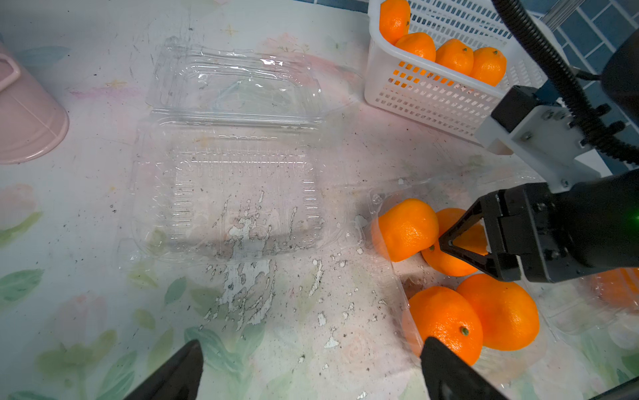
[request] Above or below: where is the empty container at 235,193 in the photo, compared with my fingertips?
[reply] The empty container at 235,193 appears above the fingertips in the photo.
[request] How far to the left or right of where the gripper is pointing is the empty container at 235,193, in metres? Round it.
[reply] Probably 0.09 metres left.
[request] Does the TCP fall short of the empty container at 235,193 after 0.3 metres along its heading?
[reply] No
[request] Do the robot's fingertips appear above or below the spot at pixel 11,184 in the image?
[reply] In the image, the robot's fingertips are below the spot at pixel 11,184.
